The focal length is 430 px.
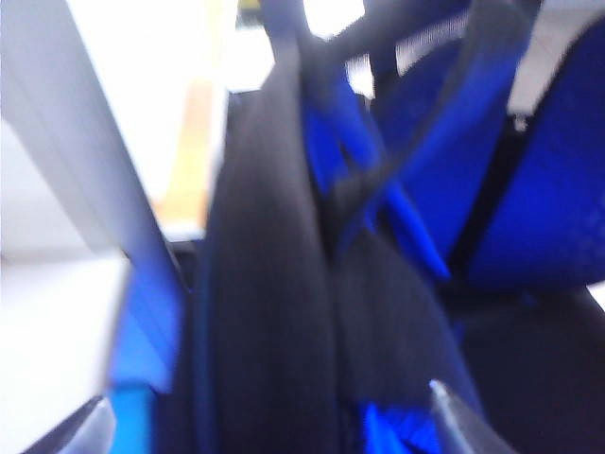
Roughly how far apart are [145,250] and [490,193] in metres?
0.392

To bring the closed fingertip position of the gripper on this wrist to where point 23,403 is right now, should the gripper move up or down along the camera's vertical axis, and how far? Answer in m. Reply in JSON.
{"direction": "down", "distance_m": 0.067}

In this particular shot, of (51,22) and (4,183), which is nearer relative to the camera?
(51,22)

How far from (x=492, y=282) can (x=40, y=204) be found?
554 millimetres

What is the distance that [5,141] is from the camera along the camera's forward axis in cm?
25.2

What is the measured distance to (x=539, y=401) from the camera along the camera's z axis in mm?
539

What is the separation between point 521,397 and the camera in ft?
1.778

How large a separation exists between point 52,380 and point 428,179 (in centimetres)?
37.6

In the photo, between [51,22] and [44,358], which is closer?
[51,22]

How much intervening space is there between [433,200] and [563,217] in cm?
17.4

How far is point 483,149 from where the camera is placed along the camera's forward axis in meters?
0.461

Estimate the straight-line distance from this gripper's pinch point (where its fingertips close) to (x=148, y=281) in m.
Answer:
0.308

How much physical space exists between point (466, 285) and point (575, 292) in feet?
0.541

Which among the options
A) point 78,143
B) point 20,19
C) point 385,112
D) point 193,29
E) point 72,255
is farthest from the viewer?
point 193,29

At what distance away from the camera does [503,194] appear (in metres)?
0.502

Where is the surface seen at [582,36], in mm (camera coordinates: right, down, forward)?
(245, -173, 386)

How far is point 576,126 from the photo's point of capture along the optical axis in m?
0.441

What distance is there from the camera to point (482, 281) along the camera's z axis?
0.613 m

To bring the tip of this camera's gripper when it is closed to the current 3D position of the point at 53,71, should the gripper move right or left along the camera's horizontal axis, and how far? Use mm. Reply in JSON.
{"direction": "left", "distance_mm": 129}

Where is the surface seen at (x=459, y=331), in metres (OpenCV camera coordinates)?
(0.207, 0.143, 0.596)

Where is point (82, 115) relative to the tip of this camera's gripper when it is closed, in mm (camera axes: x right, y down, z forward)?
(-125, -104, 159)

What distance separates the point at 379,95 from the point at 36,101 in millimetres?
292

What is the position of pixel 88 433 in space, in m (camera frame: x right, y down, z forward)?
(-0.043, 0.040, 0.084)

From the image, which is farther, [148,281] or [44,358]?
[148,281]

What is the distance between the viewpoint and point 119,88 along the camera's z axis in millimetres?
310

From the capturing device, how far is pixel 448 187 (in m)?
0.481

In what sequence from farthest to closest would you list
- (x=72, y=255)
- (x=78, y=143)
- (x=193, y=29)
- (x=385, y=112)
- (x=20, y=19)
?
(x=193, y=29) > (x=385, y=112) > (x=72, y=255) > (x=78, y=143) > (x=20, y=19)
